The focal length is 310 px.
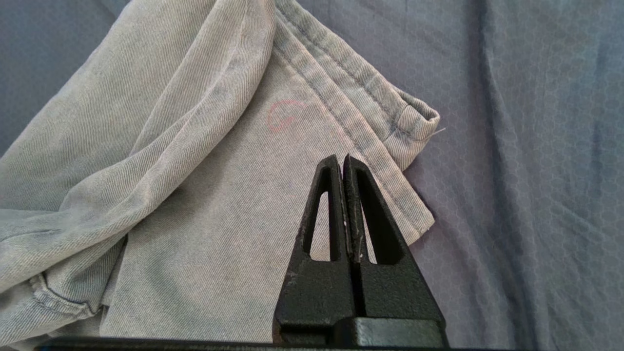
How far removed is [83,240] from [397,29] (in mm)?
251

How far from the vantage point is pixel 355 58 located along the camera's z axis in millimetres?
204

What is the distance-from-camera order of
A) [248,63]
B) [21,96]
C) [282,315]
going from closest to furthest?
[282,315]
[248,63]
[21,96]

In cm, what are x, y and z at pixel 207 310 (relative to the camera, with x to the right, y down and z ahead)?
(-6.8, 8.6, 19.8)

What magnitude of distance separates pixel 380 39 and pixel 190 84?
0.138 metres

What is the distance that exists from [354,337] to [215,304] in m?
0.159

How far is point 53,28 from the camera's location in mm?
324

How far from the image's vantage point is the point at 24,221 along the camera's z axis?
20.7cm

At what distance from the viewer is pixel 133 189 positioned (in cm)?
20.7

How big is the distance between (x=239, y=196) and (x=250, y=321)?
78 millimetres

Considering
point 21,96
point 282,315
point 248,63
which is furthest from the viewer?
point 21,96

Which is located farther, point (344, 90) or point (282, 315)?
point (344, 90)

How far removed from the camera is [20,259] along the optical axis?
18.5 centimetres

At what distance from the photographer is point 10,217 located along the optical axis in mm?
210

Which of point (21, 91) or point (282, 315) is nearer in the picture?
point (282, 315)

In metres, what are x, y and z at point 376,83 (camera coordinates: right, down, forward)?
(0.039, -0.059, 0.198)

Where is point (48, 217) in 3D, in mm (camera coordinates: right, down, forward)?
(-179, 28, 208)

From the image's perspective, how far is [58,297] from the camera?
19.4 cm

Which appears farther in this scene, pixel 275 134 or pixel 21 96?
pixel 21 96

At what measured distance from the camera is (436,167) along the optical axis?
205 millimetres

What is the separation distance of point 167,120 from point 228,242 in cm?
9.4

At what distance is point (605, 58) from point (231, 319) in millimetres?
284

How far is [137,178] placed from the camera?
0.685 ft
